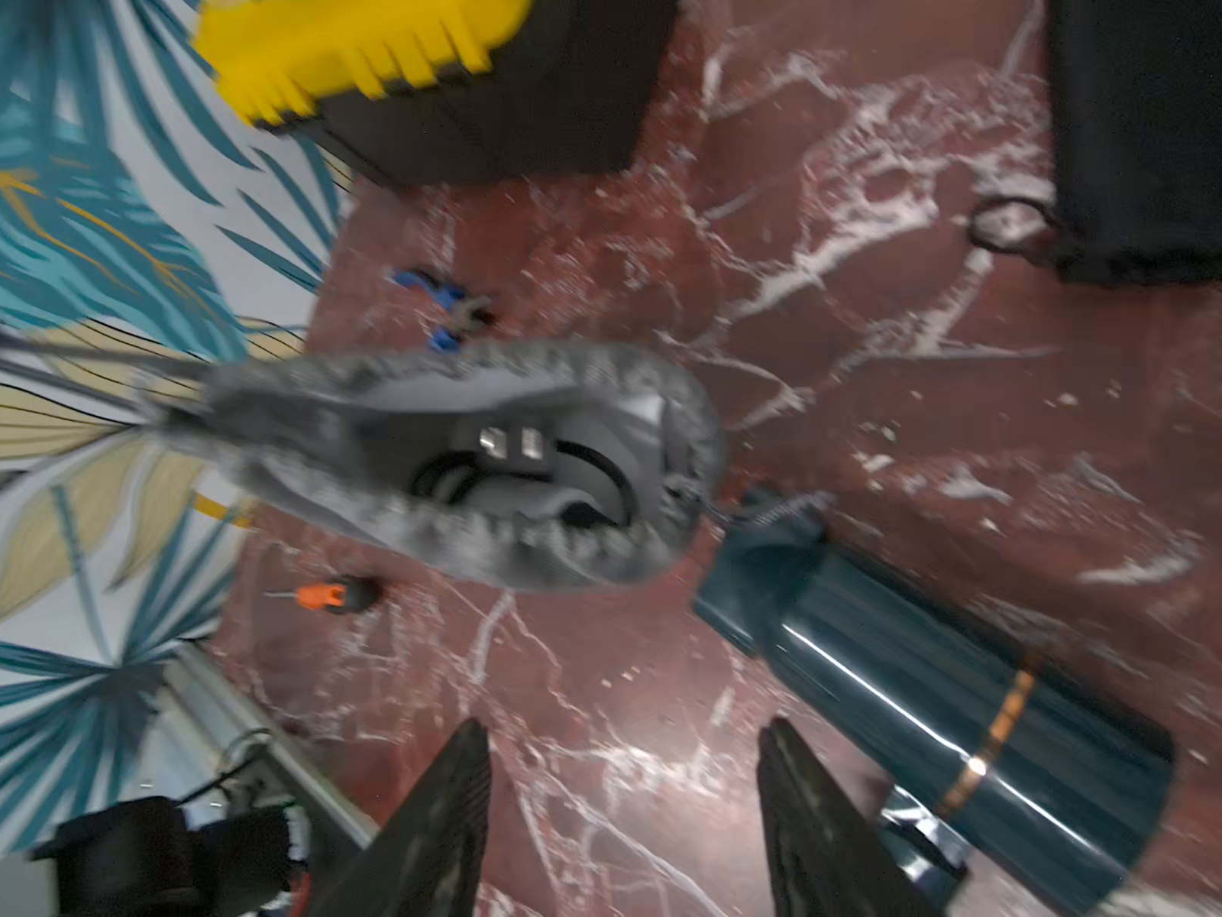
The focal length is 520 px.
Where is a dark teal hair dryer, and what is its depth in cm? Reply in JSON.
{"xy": [1037, 769], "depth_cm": 15.6}
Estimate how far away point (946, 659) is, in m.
0.177
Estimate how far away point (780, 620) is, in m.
0.209
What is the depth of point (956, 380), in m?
0.245
